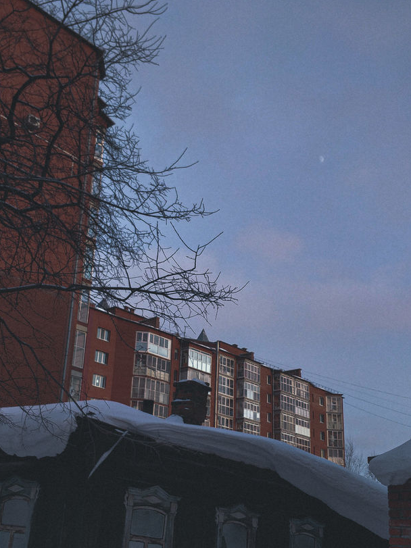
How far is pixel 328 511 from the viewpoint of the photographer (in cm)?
1315

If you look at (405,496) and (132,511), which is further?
(132,511)

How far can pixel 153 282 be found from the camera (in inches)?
215

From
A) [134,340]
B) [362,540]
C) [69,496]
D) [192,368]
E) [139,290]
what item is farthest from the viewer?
[192,368]

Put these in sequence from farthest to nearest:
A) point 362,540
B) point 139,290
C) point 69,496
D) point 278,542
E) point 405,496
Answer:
point 362,540 > point 278,542 > point 69,496 > point 405,496 > point 139,290

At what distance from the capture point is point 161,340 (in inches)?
2424

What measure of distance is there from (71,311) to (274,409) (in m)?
58.7

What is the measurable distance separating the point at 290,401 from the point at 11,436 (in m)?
70.2

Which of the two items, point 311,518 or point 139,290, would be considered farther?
point 311,518

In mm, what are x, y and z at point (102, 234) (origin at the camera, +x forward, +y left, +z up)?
(5675, 979, 373)

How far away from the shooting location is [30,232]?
5.64 metres

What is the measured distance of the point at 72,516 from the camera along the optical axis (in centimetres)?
871

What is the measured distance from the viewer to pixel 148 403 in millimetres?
14076

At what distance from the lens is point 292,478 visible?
10174 mm

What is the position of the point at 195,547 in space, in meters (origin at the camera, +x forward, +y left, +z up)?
(10.15, 0.18, -4.75)

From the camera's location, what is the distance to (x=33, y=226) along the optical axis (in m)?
5.08

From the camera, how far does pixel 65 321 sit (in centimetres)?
2175

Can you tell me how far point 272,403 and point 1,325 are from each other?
2816 inches

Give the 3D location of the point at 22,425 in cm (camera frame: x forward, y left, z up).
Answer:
(856, 268, -222)

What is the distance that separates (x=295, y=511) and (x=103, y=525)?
4846 millimetres

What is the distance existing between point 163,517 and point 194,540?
0.78 m

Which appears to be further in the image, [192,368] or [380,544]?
[192,368]

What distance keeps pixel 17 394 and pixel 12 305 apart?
502 inches
